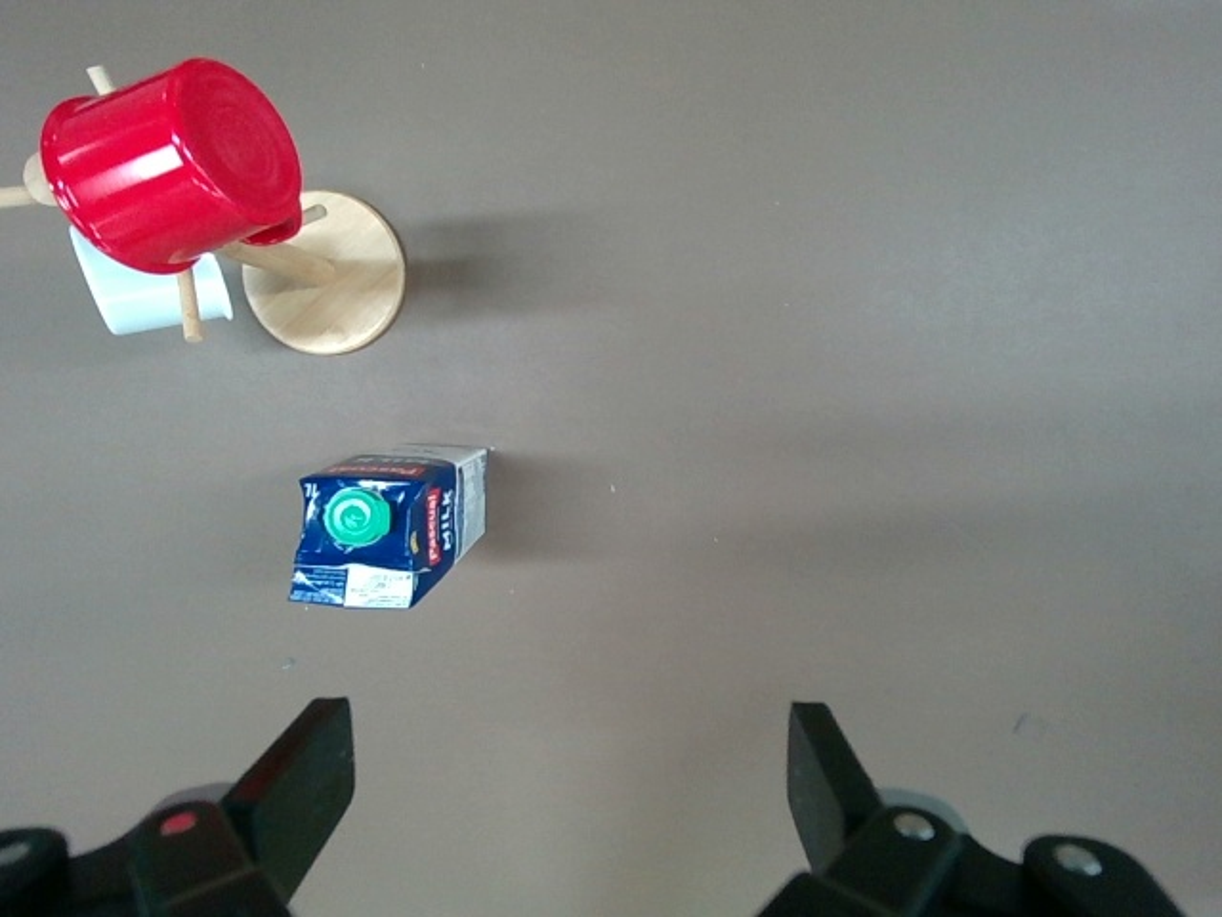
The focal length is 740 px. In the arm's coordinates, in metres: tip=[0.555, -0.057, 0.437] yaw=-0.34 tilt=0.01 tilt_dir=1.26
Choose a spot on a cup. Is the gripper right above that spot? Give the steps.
Cup: pixel (138, 300)
Spot straight below the gripper: (605, 498)
Gap right in the picture ≈ -0.266 m
Gap up in the picture ≈ 0.141 m
Picture right, in the arm's axes = (cos(yaw), sin(yaw)) = (cos(-0.34), sin(-0.34)) = (0.943, -0.333)
Picture up, in the arm's axes = (-sin(yaw), cos(yaw)) = (0.333, 0.943)
Move = gap right × picture right + gap up × picture up = -0.266 × (0.943, -0.333) + 0.141 × (0.333, 0.943) = (-0.204, 0.222) m
Goal = tip + move = (0.555, -0.057) + (-0.204, 0.222) = (0.351, 0.165) m
Length of the move = √((-0.204)² + 0.222²) = 0.301 m
Lined up (within 0.02 m)? 0.301 ≥ 0.02, so no
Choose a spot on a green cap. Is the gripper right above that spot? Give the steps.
Green cap: pixel (358, 514)
Spot straight below the gripper: (605, 498)
Gap right in the picture ≈ -0.132 m
Gap up in the picture ≈ 0.018 m, after correcting for the viewing angle (in raw pixels, the point is below the landing spot)
Picture right, in the arm's axes = (cos(yaw), sin(yaw)) = (cos(-0.34), sin(-0.34)) = (0.943, -0.333)
Picture up, in the arm's axes = (-sin(yaw), cos(yaw)) = (0.333, 0.943)
Move = gap right × picture right + gap up × picture up = -0.132 × (0.943, -0.333) + 0.018 × (0.333, 0.943) = (-0.118, 0.061) m
Goal = tip + move = (0.555, -0.057) + (-0.118, 0.061) = (0.437, 0.004) m
Length of the move = √((-0.118)² + 0.061²) = 0.133 m
Lined up (within 0.02 m)? 0.133 ≥ 0.02, so no
